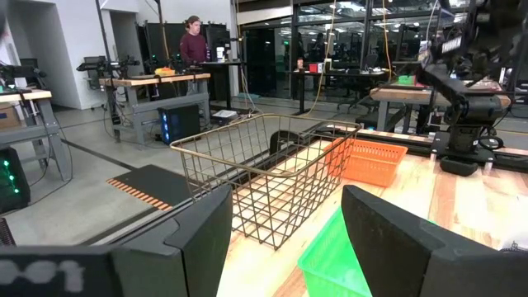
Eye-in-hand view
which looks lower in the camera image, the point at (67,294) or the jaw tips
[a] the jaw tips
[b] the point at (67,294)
b

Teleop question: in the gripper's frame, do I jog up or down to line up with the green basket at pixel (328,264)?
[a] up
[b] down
b

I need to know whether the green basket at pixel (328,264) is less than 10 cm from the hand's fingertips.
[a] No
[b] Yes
a

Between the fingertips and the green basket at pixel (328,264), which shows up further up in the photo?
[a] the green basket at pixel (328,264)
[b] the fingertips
b

